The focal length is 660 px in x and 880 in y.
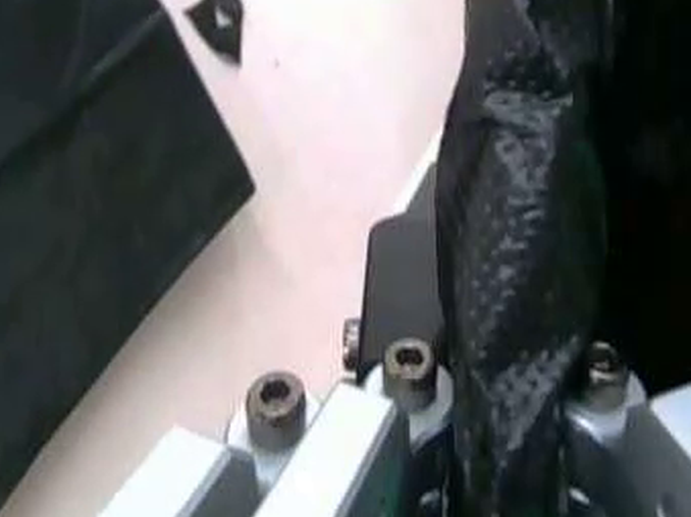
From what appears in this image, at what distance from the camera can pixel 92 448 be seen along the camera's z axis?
45.2 centimetres

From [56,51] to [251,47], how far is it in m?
0.17

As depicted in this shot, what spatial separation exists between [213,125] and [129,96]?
63 millimetres

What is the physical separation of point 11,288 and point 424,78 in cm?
43.1

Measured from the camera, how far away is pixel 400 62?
66.7cm

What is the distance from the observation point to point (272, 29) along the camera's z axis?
0.56 m

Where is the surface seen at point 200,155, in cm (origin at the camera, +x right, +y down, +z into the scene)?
(-10.2, -5.5, 48.1)

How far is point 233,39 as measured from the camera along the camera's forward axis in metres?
0.53

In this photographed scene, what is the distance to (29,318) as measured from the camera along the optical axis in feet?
1.33

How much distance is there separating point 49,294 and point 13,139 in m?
0.07

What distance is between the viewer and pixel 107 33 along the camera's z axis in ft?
1.44

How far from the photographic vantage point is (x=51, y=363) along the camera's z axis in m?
0.41

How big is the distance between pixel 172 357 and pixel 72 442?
7.7 centimetres

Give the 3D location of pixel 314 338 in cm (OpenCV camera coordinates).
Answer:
(-2.5, 5.2, 58.2)

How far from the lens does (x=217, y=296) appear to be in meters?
0.52

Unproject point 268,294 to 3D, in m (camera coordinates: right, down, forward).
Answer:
(-0.062, 0.021, 0.550)

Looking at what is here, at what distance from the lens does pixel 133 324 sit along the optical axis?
45.1 centimetres

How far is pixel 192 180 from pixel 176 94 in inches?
1.81
